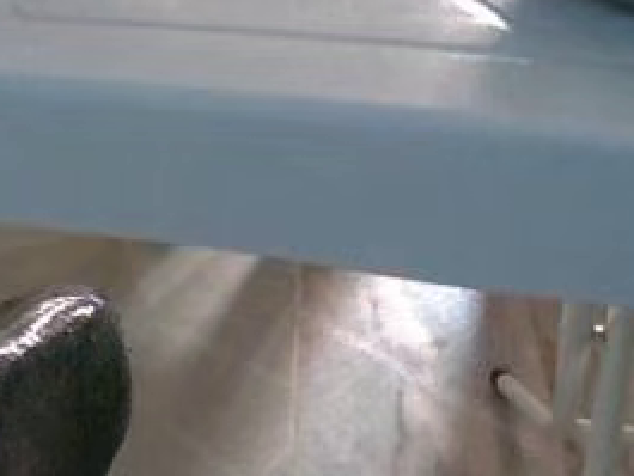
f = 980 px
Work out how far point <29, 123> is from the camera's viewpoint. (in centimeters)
23.7

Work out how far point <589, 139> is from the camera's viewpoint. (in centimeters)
19.4

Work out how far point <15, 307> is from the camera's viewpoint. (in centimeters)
8.9

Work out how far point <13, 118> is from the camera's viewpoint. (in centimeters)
23.8

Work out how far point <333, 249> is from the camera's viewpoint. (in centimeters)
22.4

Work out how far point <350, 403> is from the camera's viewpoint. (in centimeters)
117.7

